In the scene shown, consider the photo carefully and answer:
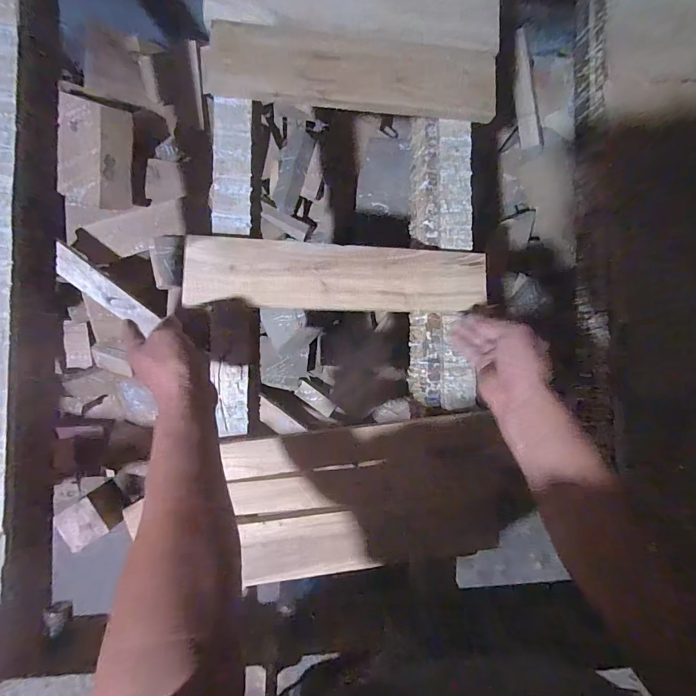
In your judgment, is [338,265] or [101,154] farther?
[101,154]

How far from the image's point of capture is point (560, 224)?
3.390 feet

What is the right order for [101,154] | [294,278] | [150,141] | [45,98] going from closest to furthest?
[294,278]
[45,98]
[101,154]
[150,141]

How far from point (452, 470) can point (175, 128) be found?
3.463 feet

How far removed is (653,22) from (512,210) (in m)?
0.489

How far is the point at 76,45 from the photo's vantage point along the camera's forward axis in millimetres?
855

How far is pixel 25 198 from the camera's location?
0.528 metres

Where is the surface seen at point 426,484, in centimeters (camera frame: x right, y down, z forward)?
(12.8, 22.4, 61.6)

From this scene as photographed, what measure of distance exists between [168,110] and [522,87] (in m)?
0.882

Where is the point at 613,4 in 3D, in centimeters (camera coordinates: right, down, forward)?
(41.9, -54.2, 59.3)

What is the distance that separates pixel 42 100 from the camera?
1.814 ft

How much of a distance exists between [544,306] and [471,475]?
0.708 metres

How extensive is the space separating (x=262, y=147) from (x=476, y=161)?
0.582 m

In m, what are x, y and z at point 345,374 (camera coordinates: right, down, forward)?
(-0.007, 0.083, 1.168)

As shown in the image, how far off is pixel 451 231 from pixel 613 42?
410 millimetres

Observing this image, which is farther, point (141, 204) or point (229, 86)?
point (141, 204)

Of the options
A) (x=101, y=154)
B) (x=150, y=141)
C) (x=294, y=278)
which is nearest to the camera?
(x=294, y=278)

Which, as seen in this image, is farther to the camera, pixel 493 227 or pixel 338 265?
pixel 493 227

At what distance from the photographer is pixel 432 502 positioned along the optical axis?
0.607 metres

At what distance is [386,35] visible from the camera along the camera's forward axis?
53.4 centimetres

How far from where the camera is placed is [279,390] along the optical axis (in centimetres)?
111.5

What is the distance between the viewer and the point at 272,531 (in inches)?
19.78

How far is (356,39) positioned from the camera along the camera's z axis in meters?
0.532
